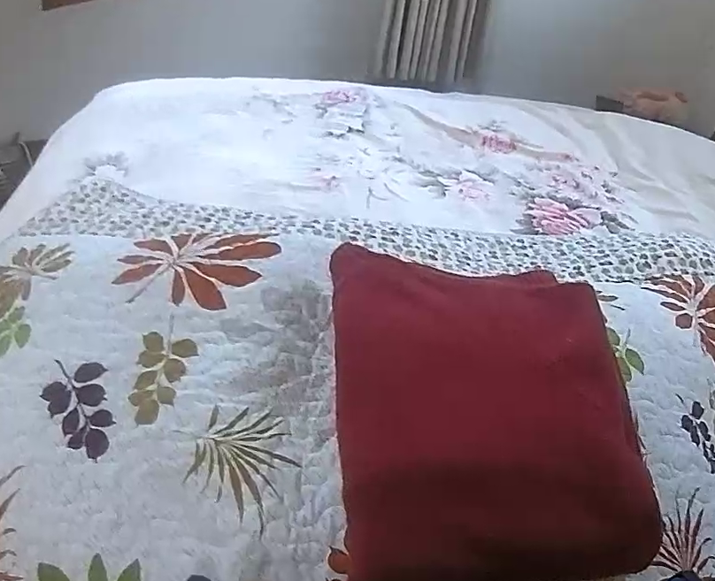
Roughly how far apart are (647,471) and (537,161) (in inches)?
37.56

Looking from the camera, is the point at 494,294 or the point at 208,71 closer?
the point at 494,294

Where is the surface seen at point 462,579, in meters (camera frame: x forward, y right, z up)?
(0.369, 0.077, -0.219)

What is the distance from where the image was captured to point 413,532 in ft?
1.29

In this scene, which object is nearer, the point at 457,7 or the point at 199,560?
the point at 199,560

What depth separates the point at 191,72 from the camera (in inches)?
81.07

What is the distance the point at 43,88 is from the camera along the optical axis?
6.632 ft

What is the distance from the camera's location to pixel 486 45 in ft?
6.23

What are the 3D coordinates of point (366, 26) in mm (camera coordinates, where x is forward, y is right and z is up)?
(1951, 0, 1034)

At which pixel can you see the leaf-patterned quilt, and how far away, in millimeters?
(105, 386), 459 millimeters

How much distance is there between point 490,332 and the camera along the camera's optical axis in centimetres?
51.7

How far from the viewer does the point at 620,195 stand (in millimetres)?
1131

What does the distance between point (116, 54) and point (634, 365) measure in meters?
2.23

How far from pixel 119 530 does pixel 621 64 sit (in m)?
2.27

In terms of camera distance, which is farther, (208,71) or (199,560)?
(208,71)

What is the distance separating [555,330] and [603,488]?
17.2cm

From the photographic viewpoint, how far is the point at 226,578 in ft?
1.26

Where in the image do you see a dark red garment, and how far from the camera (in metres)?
(486, 431), 0.444 metres

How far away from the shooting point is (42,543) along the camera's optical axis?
360 millimetres
